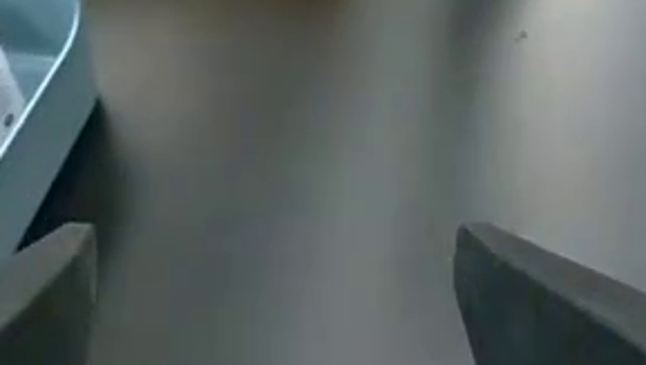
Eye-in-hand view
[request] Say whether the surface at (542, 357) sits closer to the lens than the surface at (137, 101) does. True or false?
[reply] true
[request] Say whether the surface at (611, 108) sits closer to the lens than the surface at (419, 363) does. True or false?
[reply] false
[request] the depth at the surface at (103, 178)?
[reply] 16.2 inches
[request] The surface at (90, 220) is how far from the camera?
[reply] 15.5 inches
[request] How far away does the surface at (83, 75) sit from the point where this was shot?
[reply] 15.7 inches
